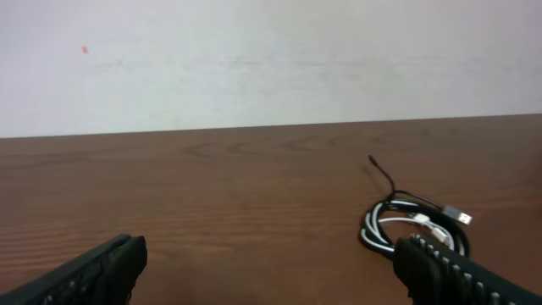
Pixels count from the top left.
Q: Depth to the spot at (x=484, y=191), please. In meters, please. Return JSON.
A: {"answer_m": 0.445}
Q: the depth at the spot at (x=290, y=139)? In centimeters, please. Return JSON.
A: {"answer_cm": 58.6}
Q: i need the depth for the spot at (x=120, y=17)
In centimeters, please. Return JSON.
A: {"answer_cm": 48.7}
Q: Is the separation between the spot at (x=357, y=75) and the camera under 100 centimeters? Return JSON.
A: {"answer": true}
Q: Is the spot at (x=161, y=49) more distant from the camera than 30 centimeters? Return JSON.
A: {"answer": true}
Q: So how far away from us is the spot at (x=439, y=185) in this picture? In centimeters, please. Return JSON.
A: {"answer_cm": 45.4}
